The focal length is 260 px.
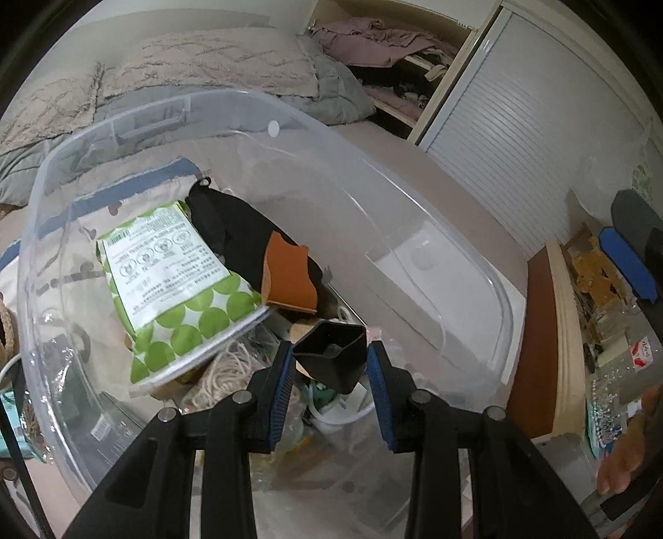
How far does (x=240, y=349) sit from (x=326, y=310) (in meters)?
0.102

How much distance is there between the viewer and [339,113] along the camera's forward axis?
2.456 feet

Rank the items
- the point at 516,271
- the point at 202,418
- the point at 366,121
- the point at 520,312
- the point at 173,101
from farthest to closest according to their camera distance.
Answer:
the point at 366,121 > the point at 516,271 > the point at 520,312 > the point at 173,101 > the point at 202,418

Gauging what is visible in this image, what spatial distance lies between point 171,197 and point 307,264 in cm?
26.7

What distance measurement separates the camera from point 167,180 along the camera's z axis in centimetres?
34.8

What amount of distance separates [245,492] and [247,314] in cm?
16.8

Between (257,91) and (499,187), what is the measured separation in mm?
880

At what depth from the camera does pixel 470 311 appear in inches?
6.64

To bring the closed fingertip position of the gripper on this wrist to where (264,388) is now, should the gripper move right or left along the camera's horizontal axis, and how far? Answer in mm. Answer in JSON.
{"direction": "left", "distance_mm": 22}

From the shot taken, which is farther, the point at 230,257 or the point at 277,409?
the point at 230,257

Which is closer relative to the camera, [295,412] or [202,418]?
[202,418]

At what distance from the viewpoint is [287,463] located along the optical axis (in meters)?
0.215

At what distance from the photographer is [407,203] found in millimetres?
177

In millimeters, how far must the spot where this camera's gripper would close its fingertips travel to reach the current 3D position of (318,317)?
114

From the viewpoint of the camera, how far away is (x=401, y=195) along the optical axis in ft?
0.583

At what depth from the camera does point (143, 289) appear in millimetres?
160

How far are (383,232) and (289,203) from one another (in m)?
0.124

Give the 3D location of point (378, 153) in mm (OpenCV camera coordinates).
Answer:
(155, -410, 713)

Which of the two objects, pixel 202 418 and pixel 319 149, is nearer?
pixel 202 418

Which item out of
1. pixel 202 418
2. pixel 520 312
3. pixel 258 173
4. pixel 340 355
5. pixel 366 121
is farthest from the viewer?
pixel 366 121

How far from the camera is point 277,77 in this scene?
0.580m

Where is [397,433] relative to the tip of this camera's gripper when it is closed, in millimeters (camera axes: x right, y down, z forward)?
(19, 7, -70)

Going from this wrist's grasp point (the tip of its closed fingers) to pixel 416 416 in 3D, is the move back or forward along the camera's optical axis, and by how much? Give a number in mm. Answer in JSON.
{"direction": "back", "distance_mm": 65}

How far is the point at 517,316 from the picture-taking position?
1.400 ft

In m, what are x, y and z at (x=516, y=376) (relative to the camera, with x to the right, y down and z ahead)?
(0.367, 0.180, 0.372)

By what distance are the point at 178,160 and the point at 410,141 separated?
83.9 cm

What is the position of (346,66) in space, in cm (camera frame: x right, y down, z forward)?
(7.8, -97.5, 82.6)
